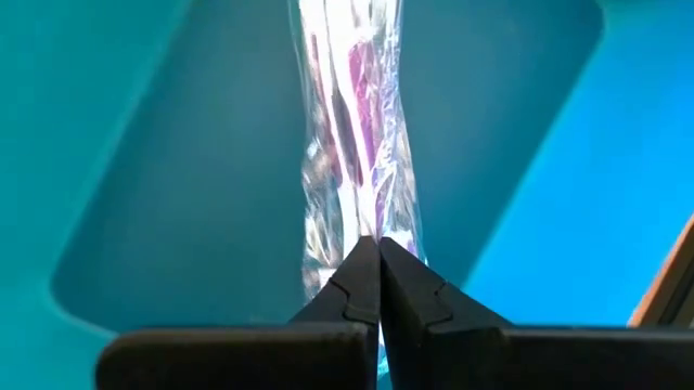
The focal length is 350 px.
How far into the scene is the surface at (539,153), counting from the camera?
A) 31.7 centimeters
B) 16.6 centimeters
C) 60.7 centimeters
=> B)
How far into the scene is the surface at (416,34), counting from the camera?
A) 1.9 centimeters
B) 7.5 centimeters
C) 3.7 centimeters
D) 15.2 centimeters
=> D)
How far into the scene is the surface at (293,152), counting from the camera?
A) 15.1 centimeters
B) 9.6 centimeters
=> A)
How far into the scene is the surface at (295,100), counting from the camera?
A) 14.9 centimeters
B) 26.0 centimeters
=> A)
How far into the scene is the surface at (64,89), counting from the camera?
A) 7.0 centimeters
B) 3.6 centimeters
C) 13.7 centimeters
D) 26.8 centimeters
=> C)
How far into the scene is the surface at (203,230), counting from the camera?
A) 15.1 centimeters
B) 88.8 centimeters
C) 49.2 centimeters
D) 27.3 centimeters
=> A)
